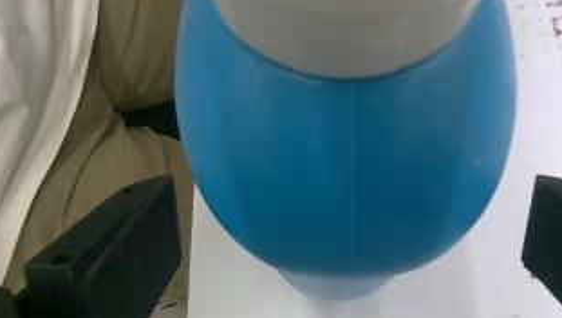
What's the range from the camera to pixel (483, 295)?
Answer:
18.8 cm
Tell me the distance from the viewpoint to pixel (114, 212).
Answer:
7.8 cm
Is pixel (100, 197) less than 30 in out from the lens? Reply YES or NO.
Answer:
YES
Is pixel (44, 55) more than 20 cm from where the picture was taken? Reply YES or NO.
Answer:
YES
